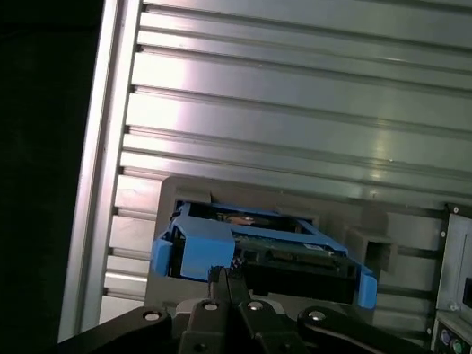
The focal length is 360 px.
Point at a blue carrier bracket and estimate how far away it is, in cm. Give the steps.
Location: (207, 236)
Endpoints: (162, 234), (369, 269)
Size in the image = √((369 − 162)² + (269 − 234)²) = 210 px
Actual size ≈ 11.5 cm
Depth = focal length × actual size ÷ size in the image = 360 × 11.5 ÷ 210 = 19.7 cm
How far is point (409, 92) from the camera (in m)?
0.342
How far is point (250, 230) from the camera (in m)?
0.228
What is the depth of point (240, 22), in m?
0.344
